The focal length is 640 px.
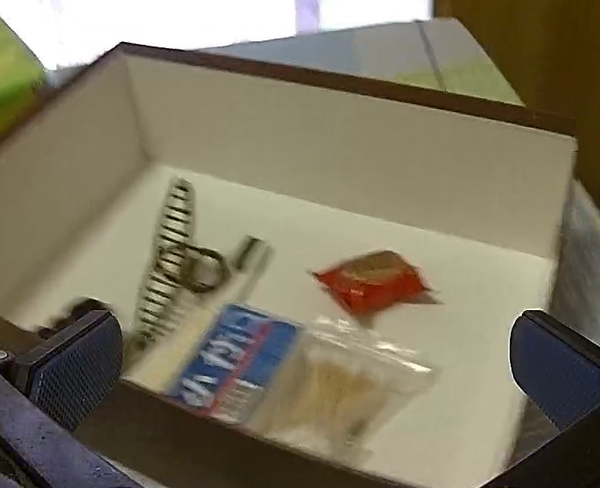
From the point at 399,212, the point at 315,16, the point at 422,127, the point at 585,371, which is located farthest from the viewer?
the point at 315,16

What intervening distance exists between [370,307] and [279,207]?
12.6cm

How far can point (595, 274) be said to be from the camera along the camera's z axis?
0.423m

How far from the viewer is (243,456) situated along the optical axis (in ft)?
0.811

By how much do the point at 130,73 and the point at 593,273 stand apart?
1.227ft

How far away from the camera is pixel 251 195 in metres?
0.507

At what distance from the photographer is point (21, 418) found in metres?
0.075

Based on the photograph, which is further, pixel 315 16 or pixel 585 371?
pixel 315 16

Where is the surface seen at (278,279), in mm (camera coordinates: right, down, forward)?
(-14, 24, 443)

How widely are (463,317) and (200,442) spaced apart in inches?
8.28

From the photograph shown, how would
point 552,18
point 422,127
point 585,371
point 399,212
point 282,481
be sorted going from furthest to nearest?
point 552,18, point 399,212, point 422,127, point 282,481, point 585,371

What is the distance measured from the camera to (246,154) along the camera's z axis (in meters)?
0.489

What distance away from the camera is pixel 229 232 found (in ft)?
1.578

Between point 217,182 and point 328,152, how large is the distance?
0.110m

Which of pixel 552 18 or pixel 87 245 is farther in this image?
pixel 552 18

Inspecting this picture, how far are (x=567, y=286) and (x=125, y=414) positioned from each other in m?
0.297

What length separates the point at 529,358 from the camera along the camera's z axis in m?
0.126

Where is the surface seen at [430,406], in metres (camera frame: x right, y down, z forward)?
(0.074, 0.094, 0.365)

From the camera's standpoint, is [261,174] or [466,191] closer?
[466,191]

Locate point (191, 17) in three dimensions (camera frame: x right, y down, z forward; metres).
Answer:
(-0.273, -0.558, 1.542)

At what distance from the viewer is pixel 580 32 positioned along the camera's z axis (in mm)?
745

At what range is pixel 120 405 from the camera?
271 millimetres

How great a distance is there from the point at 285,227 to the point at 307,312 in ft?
0.272
